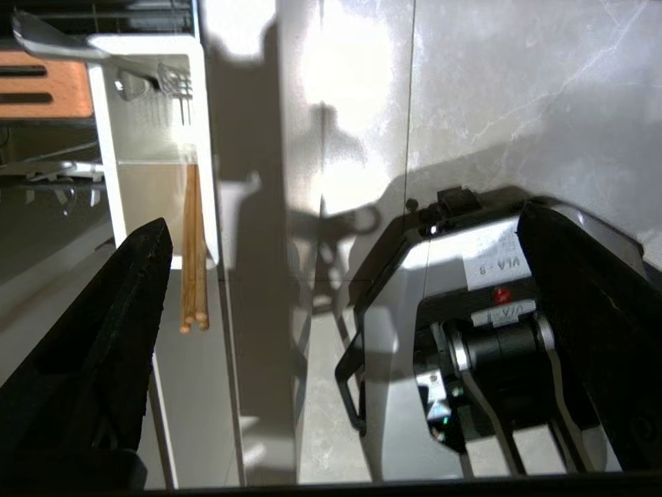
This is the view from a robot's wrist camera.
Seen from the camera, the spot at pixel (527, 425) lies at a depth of 81.3 cm.
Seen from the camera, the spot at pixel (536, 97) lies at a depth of 87.6 cm.
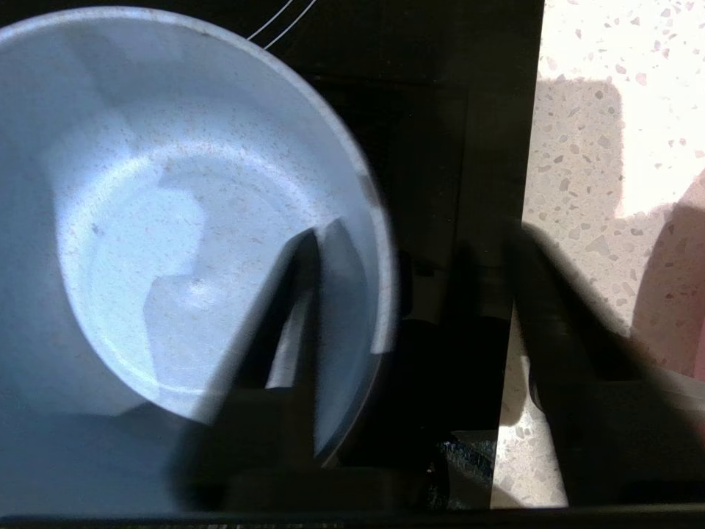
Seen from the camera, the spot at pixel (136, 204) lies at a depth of 15.3 cm.
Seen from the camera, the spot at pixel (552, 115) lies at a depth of 16.4 cm.
